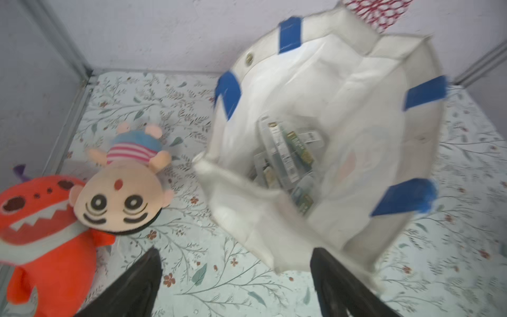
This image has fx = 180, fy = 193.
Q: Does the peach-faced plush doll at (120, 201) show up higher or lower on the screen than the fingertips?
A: Higher.
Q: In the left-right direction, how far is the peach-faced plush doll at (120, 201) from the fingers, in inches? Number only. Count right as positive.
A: -6.4
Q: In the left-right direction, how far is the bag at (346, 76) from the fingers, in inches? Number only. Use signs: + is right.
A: 6.7
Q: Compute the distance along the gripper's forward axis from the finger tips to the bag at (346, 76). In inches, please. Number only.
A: 9.8
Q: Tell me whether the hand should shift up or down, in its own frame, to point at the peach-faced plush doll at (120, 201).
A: down
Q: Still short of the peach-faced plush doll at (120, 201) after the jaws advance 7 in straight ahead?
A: No.
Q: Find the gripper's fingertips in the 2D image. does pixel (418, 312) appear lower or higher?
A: Lower.
